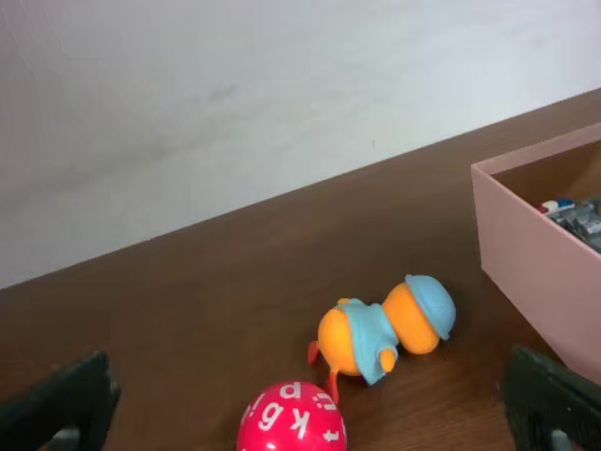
**Can you tell me which is farther away, the spot at (316, 371) or the red ball at pixel (292, 420)?**
the spot at (316, 371)

**I'd like to know the distance between the red ball at pixel (292, 420) and the spot at (188, 64).**
0.477 meters

**Estimate the distance between the camera and the spot at (70, 293).**
0.566 meters

**For this image, is the camera closer to the spot at (550, 74) or not, when compared with the spot at (597, 357)? Answer yes or no.**
no

